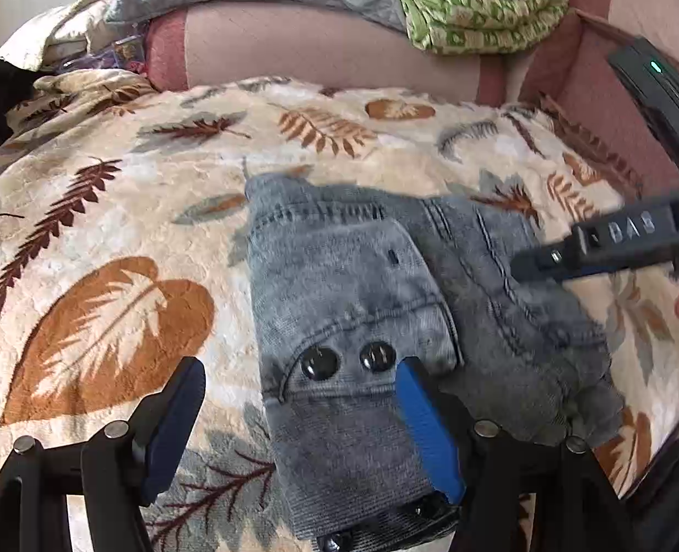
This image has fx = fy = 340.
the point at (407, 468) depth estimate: 0.098 m
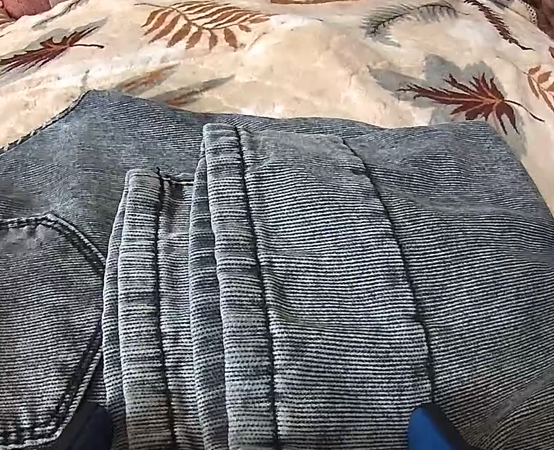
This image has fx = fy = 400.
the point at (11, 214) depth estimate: 0.147 m
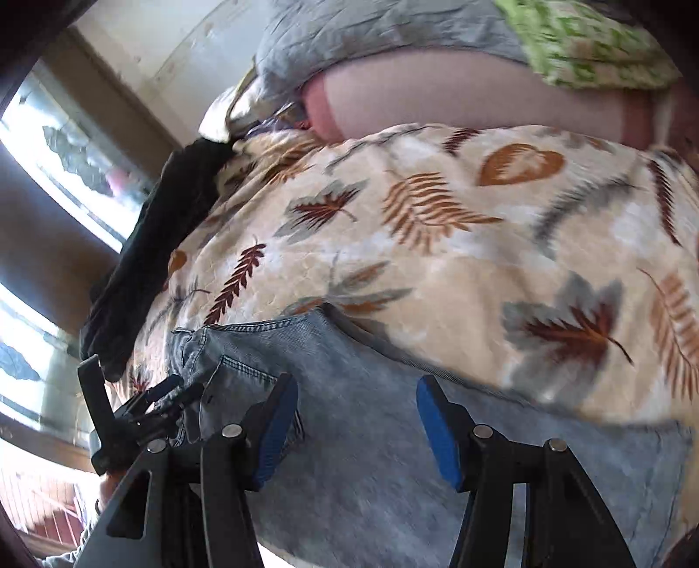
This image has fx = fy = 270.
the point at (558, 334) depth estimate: 0.188 m
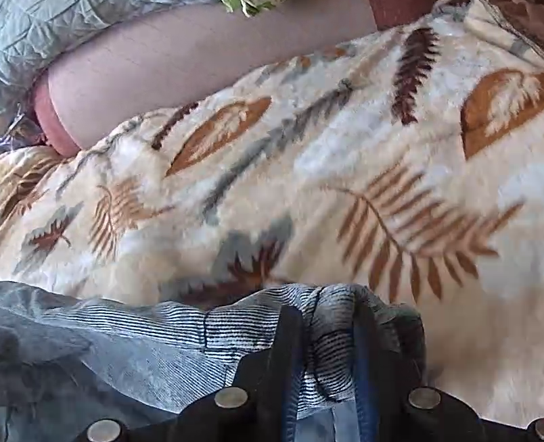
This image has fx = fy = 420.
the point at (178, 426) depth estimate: 0.072 m
